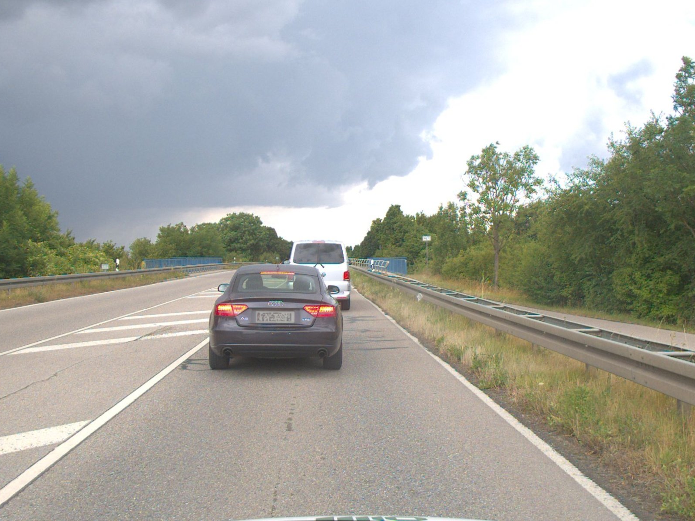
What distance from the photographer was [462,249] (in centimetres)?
4463

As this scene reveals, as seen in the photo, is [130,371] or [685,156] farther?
[685,156]

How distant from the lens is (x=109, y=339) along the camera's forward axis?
12868 mm

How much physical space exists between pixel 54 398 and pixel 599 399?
556cm

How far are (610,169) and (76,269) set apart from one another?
79.5 feet

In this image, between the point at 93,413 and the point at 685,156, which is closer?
the point at 93,413

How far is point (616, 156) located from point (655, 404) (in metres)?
14.1

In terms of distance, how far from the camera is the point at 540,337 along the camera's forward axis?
28.7ft

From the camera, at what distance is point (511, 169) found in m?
30.3

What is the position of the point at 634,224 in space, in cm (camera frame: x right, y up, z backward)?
(804, 95, -1977)

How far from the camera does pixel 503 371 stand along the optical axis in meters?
8.35

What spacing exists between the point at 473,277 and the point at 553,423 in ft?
98.1

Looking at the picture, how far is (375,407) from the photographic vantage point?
7.28 m

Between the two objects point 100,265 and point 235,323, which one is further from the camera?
point 100,265

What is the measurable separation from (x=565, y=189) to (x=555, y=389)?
53.3 feet

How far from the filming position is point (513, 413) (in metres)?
7.07

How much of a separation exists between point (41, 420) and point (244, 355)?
2.72m

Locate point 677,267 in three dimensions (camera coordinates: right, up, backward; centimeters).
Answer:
(811, -16, -1741)

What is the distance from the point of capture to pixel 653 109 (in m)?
18.5

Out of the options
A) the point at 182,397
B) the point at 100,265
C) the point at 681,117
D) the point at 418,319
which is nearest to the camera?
the point at 182,397

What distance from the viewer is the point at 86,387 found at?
8.16 metres

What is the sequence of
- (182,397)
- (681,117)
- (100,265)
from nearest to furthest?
(182,397) → (681,117) → (100,265)

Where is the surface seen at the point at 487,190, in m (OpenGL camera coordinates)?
(5.98, 2.84, -30.17)
